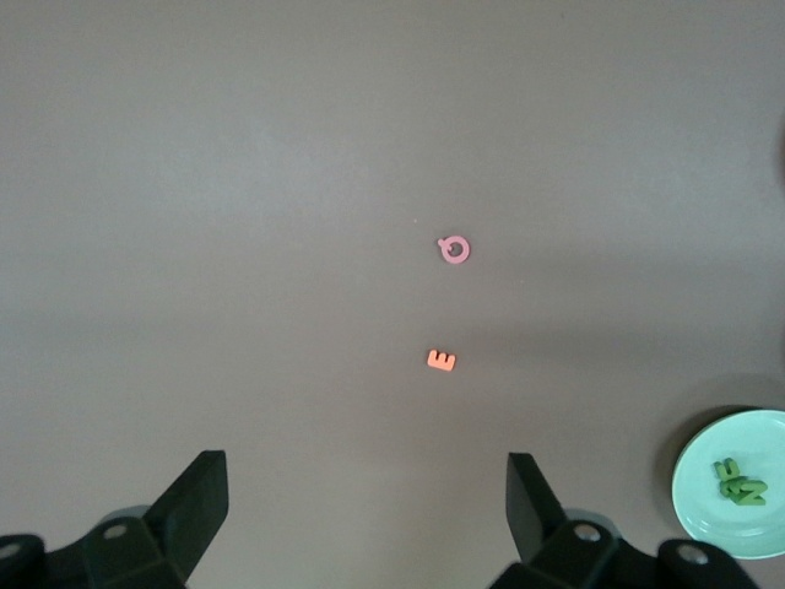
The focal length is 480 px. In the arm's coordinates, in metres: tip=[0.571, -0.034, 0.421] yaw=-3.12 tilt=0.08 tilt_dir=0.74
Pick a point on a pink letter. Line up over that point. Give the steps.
Pink letter: at (454, 250)
Going straight down, the gripper lands at: (408, 302)
Gap right in the picture ≈ 0.056 m
Gap up in the picture ≈ 0.062 m
Picture right, in the arm's axes = (cos(yaw), sin(yaw)) = (cos(-3.12), sin(-3.12)) = (-1.000, -0.022)
Picture up, in the arm's axes = (-sin(yaw), cos(yaw)) = (0.022, -1.000)
Move = gap right × picture right + gap up × picture up = 0.056 × (-1.000, -0.022) + 0.062 × (0.022, -1.000) = (-0.055, -0.063) m
New position = tip + move = (0.571, -0.034) + (-0.055, -0.063) = (0.516, -0.097) m
Distance to move = √((-0.055)² + (-0.063)²) = 0.084 m
Lined up before moving (within 0.02 m)? 0.084 ≥ 0.02, so no
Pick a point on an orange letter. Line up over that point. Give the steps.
Orange letter: at (442, 360)
Going straight down, the gripper lands at: (408, 302)
Gap right in the picture ≈ 0.040 m
Gap up in the picture ≈ -0.073 m
Picture right, in the arm's axes = (cos(yaw), sin(yaw)) = (cos(-3.12), sin(-3.12)) = (-1.000, -0.022)
Picture up, in the arm's axes = (-sin(yaw), cos(yaw)) = (0.022, -1.000)
Move = gap right × picture right + gap up × picture up = 0.040 × (-1.000, -0.022) + (-0.073) × (0.022, -1.000) = (-0.042, 0.072) m
New position = tip + move = (0.571, -0.034) + (-0.042, 0.072) = (0.529, 0.038) m
Distance to move = √((-0.042)² + 0.072²) = 0.083 m
Lined up before moving (within 0.02 m)? 0.083 ≥ 0.02, so no
